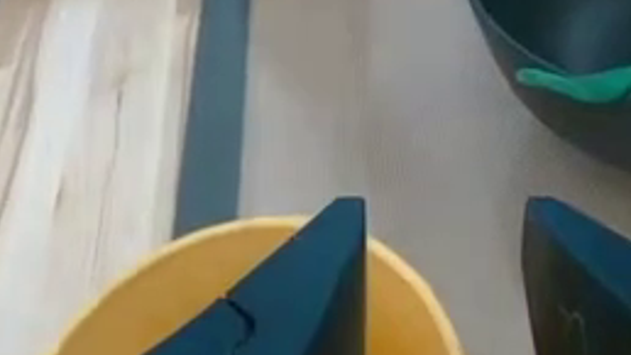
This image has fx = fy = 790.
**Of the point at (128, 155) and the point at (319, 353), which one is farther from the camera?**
The point at (128, 155)

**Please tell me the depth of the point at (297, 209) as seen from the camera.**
12.0 in

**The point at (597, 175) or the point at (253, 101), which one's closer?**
The point at (597, 175)

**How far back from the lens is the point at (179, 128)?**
13.9 in

